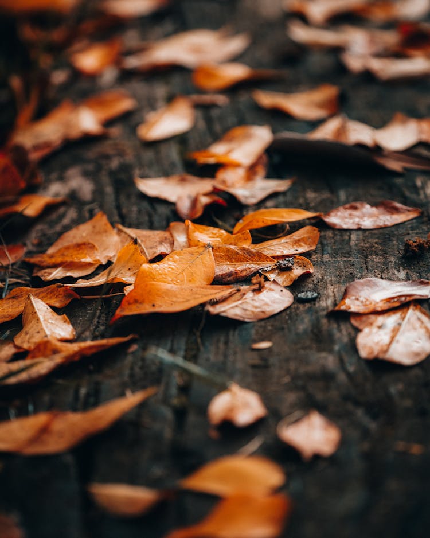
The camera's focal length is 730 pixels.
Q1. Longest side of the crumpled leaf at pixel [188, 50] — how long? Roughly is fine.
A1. 4 inches.

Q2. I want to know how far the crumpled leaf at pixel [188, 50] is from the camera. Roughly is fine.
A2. 21 inches.

